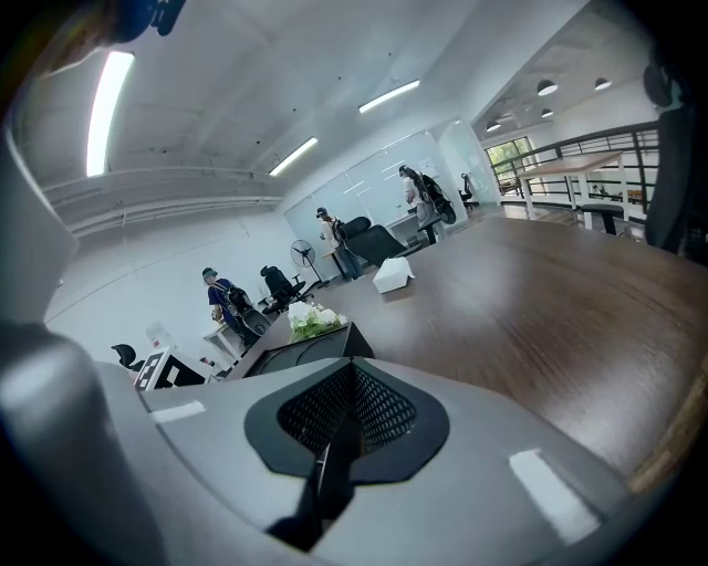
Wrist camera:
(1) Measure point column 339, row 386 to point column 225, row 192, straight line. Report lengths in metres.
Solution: Best guess: 4.19 metres.
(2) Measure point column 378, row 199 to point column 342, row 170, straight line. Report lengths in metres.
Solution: Best guess: 1.15 metres.
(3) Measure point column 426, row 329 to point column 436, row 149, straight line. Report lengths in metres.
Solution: Best guess: 4.38 metres.
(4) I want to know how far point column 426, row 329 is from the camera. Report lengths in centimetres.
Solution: Looks like 29 centimetres.
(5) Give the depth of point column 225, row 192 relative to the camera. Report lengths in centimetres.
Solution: Close to 274 centimetres.
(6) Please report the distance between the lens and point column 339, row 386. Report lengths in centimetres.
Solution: 9 centimetres, roughly.
